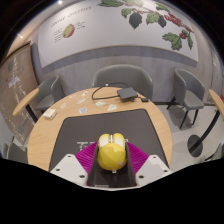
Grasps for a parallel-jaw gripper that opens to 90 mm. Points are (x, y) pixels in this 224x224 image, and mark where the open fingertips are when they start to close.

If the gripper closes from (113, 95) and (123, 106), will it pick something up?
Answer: Yes

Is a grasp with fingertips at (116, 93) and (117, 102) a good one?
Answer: Yes

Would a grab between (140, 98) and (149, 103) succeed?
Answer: No

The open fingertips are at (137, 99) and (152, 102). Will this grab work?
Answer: No

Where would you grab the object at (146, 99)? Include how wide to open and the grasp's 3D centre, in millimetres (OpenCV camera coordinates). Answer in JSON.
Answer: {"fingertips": [[144, 105], [145, 96]], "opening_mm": 66, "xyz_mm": [134, -45, 340]}

